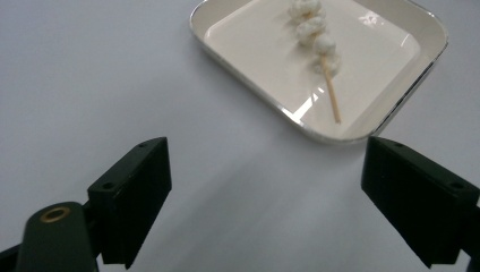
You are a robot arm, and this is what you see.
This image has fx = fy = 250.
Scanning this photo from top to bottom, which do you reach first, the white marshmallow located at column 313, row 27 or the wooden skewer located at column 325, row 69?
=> the white marshmallow
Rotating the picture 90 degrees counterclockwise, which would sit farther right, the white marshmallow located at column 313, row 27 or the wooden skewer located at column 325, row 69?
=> the wooden skewer
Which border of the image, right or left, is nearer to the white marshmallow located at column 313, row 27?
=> right
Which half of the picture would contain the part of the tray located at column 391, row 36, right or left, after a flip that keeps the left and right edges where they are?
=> right
